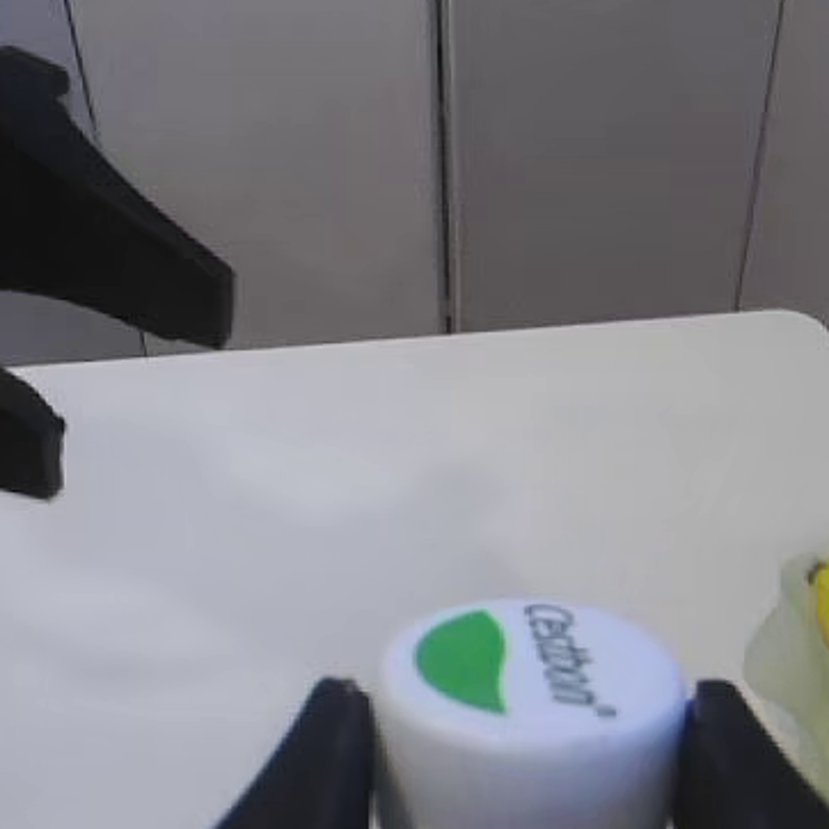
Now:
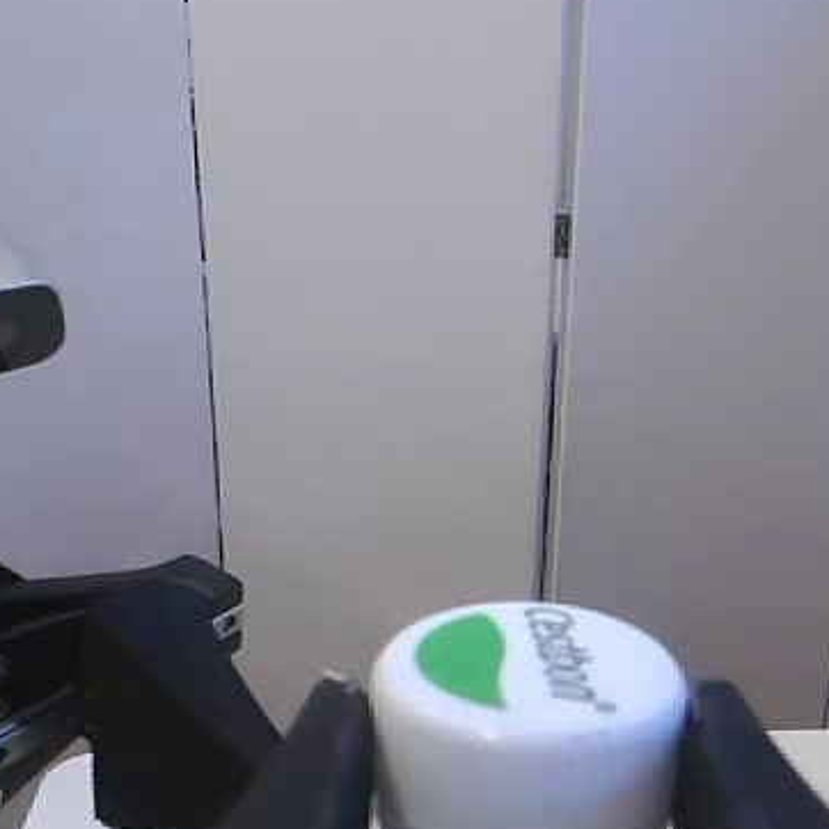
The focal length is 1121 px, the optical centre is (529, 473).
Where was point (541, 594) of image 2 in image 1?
[445, 224]
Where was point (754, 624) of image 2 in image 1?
[662, 247]
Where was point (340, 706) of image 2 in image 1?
on the gripper
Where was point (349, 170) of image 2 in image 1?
out of view
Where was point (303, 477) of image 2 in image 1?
[180, 103]
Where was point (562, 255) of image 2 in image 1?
out of view
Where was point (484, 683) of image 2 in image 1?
moved
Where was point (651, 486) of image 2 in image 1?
[552, 102]
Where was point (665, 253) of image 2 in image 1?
out of view
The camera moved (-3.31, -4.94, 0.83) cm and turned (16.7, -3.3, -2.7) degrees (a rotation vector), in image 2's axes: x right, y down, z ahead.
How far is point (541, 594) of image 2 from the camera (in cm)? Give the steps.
In image 1: (445, 224)
Lens distortion: small
Corrected for the turn = (445, 224) rotated by (-16.7, 3.3, 2.7) degrees = (515, 553)
Parallax in y = 553 − 594 = -41 px
Pixels from centre = 553 − 473 = 80 px
Depth = (focal length × move down − pixels from centre × move ahead) ÷ parallax = (1121 × (-4.94) − 80 × 0.83) ÷ (-41) = (-5537.74 − 66.4) ÷ (-41) = -5604.14 ÷ (-41) = 136.7 cm
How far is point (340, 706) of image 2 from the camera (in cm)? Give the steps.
In image 1: it moves with the camera, so can't triangulate
Depth ≈ 10.7 cm
